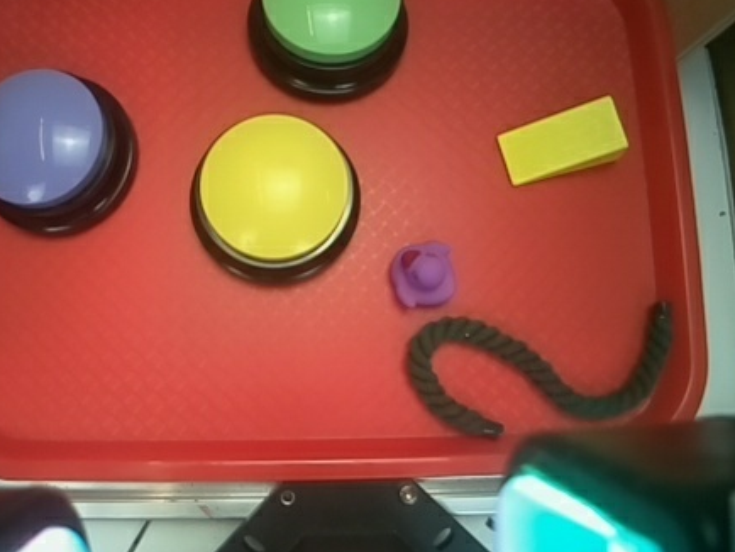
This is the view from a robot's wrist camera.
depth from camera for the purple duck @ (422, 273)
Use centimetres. 27.6 cm.
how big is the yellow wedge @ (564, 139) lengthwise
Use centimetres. 6.4 cm.
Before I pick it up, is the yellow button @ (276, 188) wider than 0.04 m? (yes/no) Yes.
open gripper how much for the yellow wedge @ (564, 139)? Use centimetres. 3.2 cm.
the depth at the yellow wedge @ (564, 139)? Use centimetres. 29.4 cm.
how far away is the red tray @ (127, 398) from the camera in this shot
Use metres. 0.291 m.
